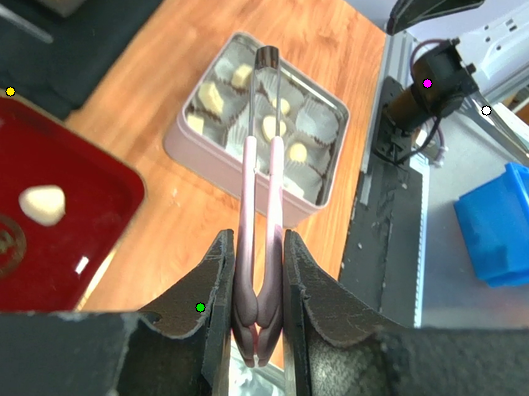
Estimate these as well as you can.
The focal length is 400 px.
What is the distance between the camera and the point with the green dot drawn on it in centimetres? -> 7.9 cm
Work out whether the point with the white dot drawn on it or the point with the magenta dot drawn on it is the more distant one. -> The point with the white dot drawn on it
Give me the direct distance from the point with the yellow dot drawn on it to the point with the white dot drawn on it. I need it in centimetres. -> 84.0 cm
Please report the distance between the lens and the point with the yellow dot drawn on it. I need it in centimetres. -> 35.9 cm
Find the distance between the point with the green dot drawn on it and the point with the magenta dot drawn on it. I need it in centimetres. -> 58.0 cm
